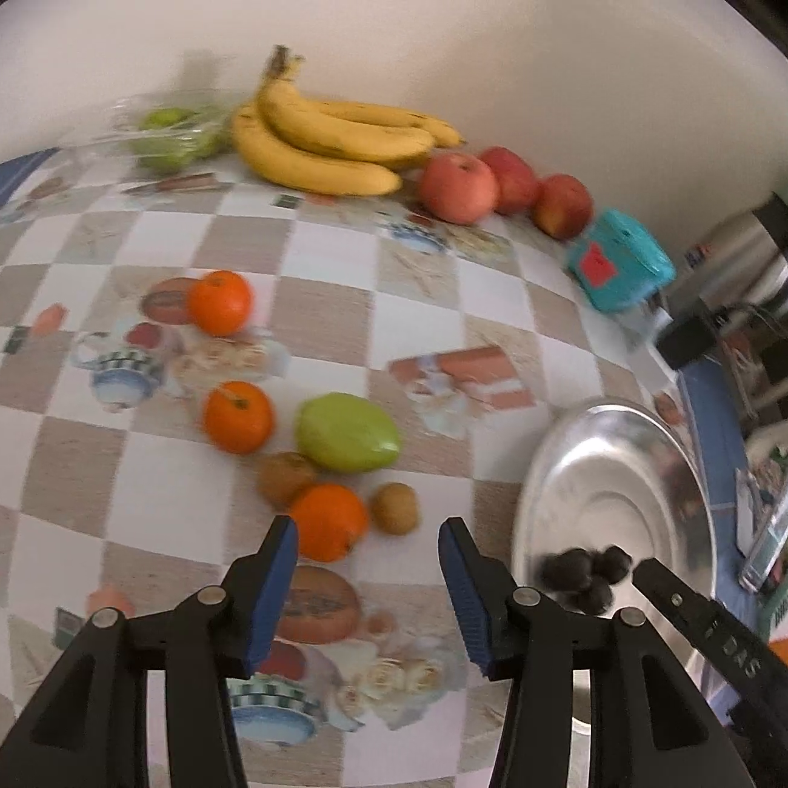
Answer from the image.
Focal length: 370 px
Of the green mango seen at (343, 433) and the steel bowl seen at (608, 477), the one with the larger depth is the steel bowl.
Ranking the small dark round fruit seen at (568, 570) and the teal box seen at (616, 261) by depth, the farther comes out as the teal box.
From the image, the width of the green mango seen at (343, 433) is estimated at 2.0 inches.
